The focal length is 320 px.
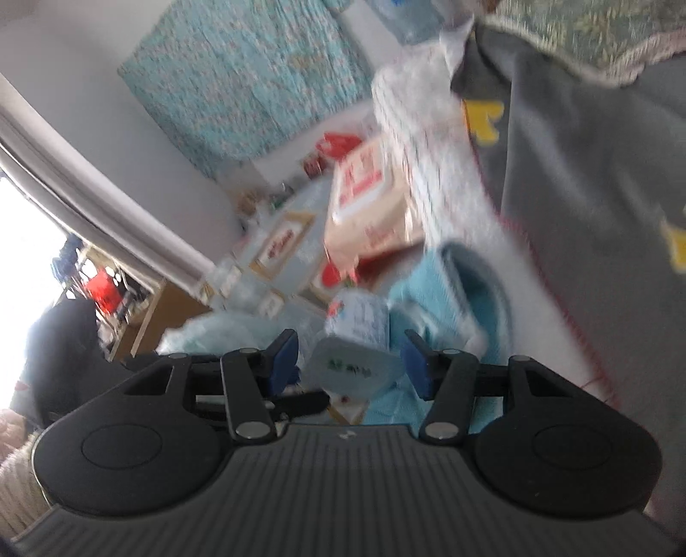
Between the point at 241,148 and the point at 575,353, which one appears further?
the point at 241,148

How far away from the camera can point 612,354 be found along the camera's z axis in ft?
0.296

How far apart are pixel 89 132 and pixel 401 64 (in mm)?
2117

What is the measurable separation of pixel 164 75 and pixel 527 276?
240.1cm

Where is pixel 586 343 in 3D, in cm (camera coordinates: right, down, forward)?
(9.3, 3.0, 9.9)

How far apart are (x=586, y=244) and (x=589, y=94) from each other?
5.19 inches

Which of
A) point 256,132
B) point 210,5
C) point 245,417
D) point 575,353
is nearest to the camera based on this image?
point 245,417

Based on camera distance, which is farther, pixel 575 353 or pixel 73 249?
pixel 73 249

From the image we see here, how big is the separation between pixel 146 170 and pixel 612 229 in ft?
7.494

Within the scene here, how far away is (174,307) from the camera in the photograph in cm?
49.9

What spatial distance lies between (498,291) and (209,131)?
7.534 ft

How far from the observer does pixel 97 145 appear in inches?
58.35

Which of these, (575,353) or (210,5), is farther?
(210,5)

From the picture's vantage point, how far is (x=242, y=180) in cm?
224.5

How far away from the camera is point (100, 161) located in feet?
4.880

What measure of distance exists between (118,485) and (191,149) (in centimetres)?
249.7

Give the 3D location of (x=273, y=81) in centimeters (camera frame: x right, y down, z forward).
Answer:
(-43.1, -107.5, 162.2)

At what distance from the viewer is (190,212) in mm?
1966

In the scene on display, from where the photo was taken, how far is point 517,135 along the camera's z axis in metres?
0.160

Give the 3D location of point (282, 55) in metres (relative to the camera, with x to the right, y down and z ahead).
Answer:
(-0.355, -1.146, 1.461)

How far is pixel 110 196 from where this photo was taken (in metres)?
1.618

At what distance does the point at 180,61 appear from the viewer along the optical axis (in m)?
1.573

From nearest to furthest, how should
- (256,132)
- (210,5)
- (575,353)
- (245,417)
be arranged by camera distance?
1. (245,417)
2. (575,353)
3. (210,5)
4. (256,132)
